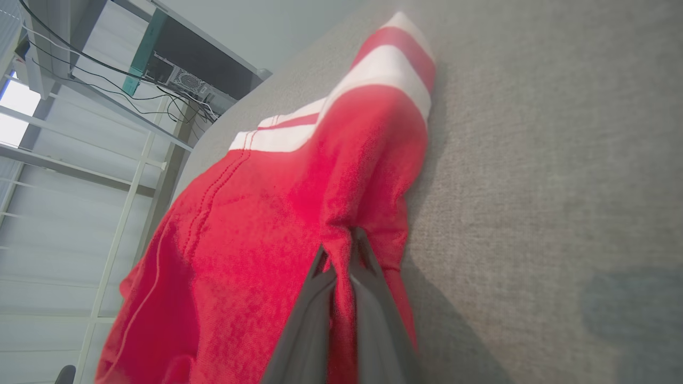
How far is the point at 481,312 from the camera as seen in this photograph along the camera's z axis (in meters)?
0.084

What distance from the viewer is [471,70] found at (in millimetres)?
114

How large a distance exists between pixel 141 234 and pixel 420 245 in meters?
2.055

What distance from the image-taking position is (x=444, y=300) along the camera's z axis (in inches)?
3.67

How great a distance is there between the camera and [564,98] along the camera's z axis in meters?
0.084

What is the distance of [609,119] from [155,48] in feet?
4.519

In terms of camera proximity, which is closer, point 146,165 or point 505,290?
point 505,290

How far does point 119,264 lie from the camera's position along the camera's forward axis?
5.175 ft

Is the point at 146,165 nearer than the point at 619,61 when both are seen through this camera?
No

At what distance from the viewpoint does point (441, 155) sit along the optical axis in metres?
0.110

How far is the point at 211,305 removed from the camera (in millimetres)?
115

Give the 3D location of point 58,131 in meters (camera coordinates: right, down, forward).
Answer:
(-1.626, -0.471, 1.448)

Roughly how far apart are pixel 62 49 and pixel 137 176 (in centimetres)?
102.7

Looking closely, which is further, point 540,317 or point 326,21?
point 326,21

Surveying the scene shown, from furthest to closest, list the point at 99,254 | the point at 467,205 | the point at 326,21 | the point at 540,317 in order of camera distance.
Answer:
the point at 99,254, the point at 326,21, the point at 467,205, the point at 540,317

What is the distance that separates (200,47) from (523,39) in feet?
4.644

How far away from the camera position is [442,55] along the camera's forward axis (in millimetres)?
129

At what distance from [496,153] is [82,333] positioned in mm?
2128

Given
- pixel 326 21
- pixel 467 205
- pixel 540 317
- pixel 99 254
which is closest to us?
pixel 540 317

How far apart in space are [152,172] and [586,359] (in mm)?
2181

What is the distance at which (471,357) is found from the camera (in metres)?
0.082

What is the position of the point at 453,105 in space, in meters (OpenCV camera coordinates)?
(0.049, -0.047, 0.114)

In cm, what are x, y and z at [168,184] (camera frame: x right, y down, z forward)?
(-117.1, -19.2, 177.3)
